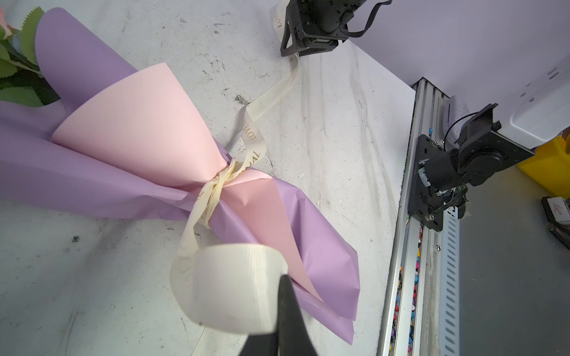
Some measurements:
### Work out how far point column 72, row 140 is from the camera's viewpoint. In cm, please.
16.0 cm

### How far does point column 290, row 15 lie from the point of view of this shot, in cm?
31.6 cm

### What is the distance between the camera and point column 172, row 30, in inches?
12.9 in

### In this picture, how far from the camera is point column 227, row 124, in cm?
30.1 cm

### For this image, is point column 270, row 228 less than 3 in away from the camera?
nope

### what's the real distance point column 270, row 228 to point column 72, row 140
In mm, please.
175 mm

